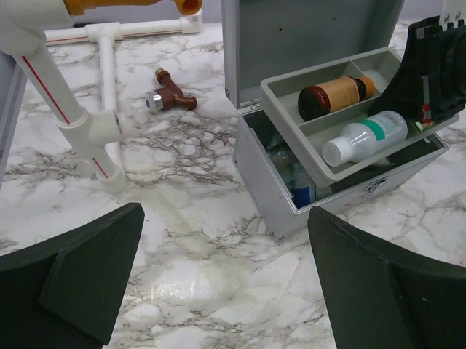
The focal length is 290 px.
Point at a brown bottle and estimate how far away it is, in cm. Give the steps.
Location: (321, 99)
Edges: (330, 82), (340, 109)
Span in pixels = sqrt((340 - 330)^2 + (109 - 82)^2) = 29 px
Physical span ≈ 3.4 cm
Distance from the camera = focal length * physical span / span in pixels = 290 * 3.4 / 29 = 34.0 cm
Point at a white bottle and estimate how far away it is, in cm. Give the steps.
Location: (365, 138)
Edges: (356, 123), (372, 155)
Span in pixels = sqrt((372 - 356)^2 + (155 - 123)^2) = 36 px
Physical span ≈ 3.9 cm
Distance from the camera = focal length * physical span / span in pixels = 290 * 3.9 / 36 = 31.4 cm
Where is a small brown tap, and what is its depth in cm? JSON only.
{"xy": [167, 97], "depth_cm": 50.8}
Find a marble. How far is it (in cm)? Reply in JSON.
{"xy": [214, 283], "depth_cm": 39.3}
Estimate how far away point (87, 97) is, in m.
0.53
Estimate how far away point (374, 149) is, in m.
0.30
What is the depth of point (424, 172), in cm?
51.1
